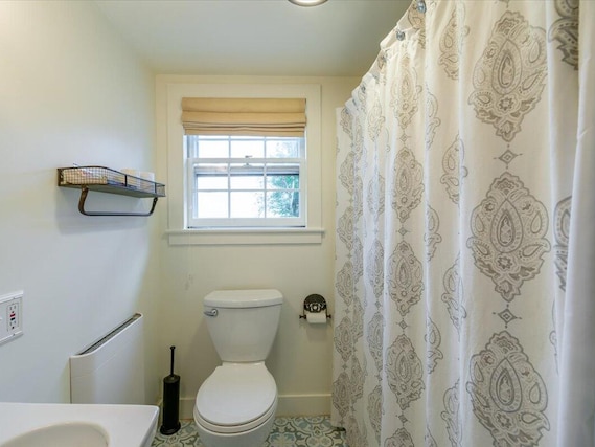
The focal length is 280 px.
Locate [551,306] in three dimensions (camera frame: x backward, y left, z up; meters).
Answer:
(-0.54, -0.46, -0.15)

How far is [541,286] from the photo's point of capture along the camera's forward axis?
55 centimetres

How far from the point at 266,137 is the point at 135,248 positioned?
1.07 m

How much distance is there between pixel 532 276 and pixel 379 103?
0.87m

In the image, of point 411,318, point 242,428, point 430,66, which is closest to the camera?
point 430,66

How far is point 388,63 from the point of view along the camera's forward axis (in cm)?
107

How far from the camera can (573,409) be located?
0.46 meters

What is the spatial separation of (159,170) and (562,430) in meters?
1.98

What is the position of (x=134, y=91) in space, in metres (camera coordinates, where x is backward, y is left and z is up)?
(-1.51, 0.90, 0.73)

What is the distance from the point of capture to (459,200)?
0.68 m

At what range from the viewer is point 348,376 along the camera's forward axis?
1665 millimetres

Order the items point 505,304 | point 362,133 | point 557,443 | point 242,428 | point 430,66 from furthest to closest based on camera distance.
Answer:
point 362,133 → point 242,428 → point 430,66 → point 505,304 → point 557,443

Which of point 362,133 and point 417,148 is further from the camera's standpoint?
point 362,133

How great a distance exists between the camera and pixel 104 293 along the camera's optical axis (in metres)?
1.20

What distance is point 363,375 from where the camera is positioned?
4.58 ft

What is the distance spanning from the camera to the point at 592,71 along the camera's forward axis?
1.48ft

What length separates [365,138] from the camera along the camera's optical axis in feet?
4.50

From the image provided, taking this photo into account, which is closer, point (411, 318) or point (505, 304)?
point (505, 304)

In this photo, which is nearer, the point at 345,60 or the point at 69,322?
the point at 69,322

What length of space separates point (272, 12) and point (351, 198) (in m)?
1.02

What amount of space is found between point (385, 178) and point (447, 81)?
40cm

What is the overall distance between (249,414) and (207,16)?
1.80m

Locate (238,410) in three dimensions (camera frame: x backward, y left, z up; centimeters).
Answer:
(-121, 26, -81)
